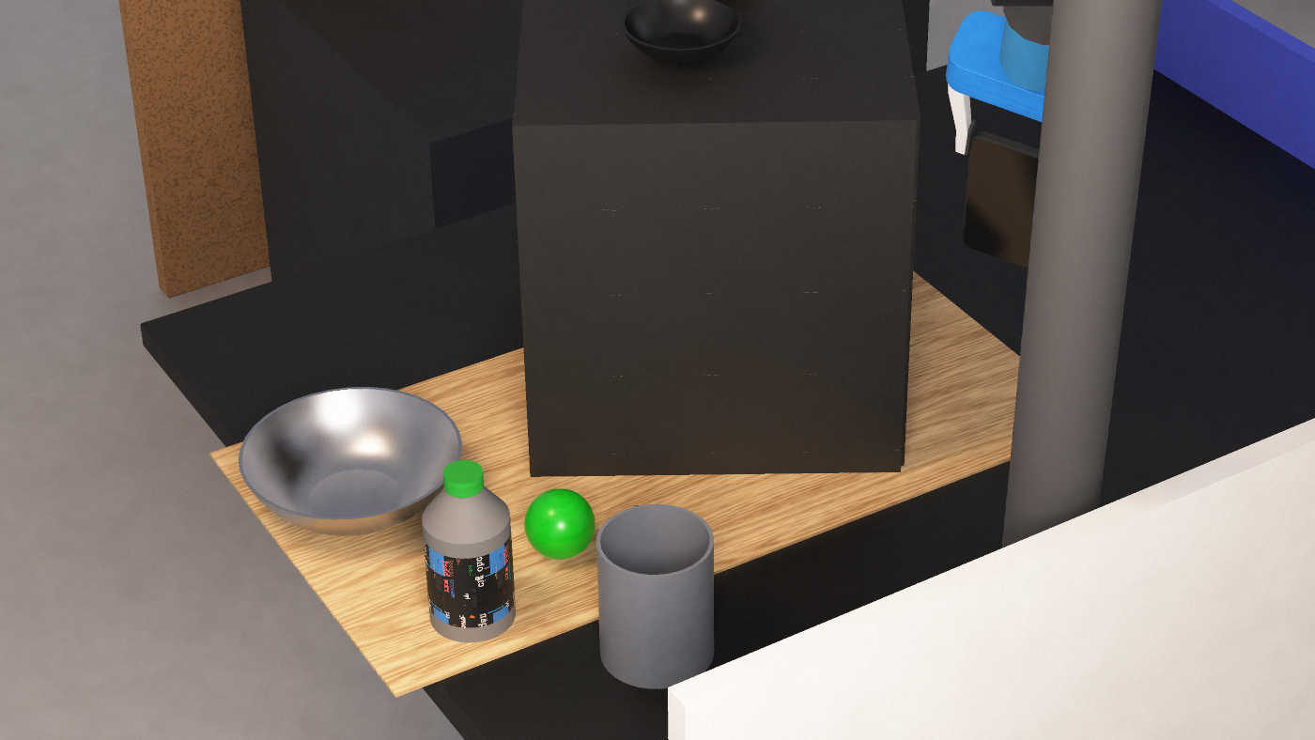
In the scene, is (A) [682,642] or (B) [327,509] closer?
(A) [682,642]

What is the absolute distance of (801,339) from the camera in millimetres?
2204

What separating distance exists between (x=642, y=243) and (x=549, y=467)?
0.763ft

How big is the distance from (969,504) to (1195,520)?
424 mm

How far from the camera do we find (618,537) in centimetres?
207.7

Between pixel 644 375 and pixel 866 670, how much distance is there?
1.795 ft

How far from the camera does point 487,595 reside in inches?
82.17

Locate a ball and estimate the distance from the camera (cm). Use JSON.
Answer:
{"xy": [559, 524], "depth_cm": 215.5}

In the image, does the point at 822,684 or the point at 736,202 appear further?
the point at 736,202

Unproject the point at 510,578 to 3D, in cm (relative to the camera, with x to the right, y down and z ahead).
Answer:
(-11.3, 16.0, 210.3)

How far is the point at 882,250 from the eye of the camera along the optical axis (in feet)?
7.073

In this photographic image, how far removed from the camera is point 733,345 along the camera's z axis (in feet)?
7.241

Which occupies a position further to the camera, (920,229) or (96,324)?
(96,324)

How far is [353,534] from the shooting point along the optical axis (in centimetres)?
219.0

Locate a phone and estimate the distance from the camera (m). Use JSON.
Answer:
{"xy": [1000, 197], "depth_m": 2.111}

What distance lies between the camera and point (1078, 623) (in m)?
1.824

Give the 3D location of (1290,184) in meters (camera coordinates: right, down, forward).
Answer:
(0.613, -0.180, 2.656)

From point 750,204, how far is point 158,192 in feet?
6.552

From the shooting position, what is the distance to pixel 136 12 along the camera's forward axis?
3.796m
